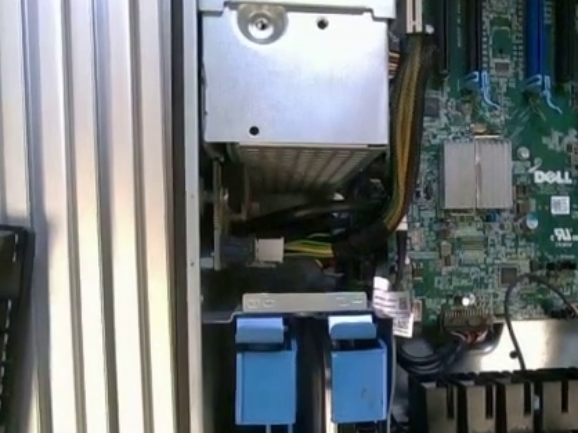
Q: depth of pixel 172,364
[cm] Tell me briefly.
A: Roughly 34.7 centimetres from the viewpoint.
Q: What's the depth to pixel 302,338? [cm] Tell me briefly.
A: About 20.8 centimetres.
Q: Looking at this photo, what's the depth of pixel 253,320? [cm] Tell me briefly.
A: 19.0 centimetres from the camera.
